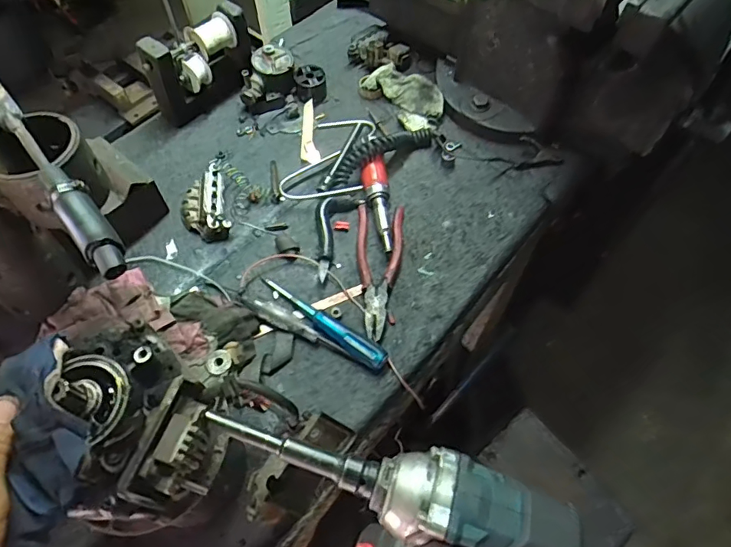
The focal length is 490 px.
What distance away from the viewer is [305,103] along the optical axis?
80.2 cm

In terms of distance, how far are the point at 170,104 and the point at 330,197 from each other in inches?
11.29

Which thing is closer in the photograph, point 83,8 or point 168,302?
point 168,302

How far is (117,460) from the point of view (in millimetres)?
329

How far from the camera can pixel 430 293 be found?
2.194ft

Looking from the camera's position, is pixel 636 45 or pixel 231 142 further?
pixel 231 142

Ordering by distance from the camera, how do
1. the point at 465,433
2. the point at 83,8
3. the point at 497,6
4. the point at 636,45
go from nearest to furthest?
1. the point at 636,45
2. the point at 497,6
3. the point at 465,433
4. the point at 83,8

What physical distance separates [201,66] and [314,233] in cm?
31.5

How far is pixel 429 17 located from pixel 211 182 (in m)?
0.443

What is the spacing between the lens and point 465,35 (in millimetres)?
741

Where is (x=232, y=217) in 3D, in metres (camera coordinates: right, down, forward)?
(-0.190, -0.082, 0.700)

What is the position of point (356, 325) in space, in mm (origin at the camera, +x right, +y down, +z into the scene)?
(-11, 66, 635)

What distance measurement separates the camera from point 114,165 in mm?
637

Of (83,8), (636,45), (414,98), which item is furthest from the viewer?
(83,8)

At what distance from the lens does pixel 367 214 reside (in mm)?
710

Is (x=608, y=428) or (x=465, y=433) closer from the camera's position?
(x=465, y=433)

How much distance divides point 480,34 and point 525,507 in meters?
0.648

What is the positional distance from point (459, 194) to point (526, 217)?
104 mm

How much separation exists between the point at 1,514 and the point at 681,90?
76.3 cm

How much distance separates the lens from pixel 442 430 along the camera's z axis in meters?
1.055

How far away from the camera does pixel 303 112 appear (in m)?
0.800

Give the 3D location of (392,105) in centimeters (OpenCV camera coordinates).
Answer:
(4.7, -29.2, 83.3)

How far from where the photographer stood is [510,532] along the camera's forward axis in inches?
11.93
